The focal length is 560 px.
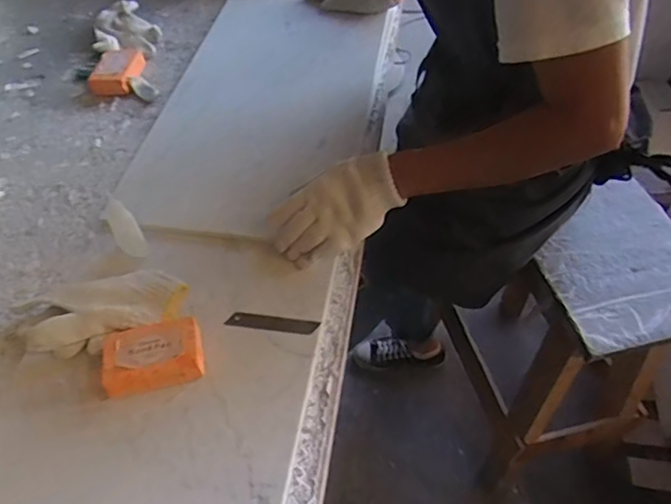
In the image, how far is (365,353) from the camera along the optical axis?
1428 mm

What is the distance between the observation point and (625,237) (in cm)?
86.4

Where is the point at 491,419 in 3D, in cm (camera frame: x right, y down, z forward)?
(31.4, 33.7, 112.4)

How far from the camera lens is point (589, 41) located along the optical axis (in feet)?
1.557

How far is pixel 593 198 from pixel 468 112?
0.334 m

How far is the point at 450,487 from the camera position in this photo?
49.68 inches

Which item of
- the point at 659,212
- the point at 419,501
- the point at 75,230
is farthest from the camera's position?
the point at 419,501

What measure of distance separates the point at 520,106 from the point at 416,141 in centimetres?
26.0

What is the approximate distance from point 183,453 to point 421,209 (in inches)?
17.95

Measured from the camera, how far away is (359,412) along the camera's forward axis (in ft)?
4.427

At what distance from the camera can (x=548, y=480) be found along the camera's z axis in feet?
4.008

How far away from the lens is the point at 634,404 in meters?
1.077

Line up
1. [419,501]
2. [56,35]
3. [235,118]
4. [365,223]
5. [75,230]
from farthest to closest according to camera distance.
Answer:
[419,501] > [56,35] > [235,118] > [75,230] > [365,223]

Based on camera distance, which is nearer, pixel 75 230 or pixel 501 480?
pixel 75 230

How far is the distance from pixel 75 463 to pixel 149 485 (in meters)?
0.074

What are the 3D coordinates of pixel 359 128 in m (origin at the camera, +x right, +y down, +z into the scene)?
(0.034, -0.178, 0.800)

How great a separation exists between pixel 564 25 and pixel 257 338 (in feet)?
1.347

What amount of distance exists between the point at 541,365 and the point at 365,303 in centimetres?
32.1

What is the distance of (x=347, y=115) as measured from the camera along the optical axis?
817mm

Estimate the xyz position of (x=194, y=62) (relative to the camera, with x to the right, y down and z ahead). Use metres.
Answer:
(-0.229, -0.309, 0.906)

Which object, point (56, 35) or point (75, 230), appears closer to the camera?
point (75, 230)

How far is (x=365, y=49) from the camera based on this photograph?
2.980 ft

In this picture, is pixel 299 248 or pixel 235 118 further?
pixel 235 118
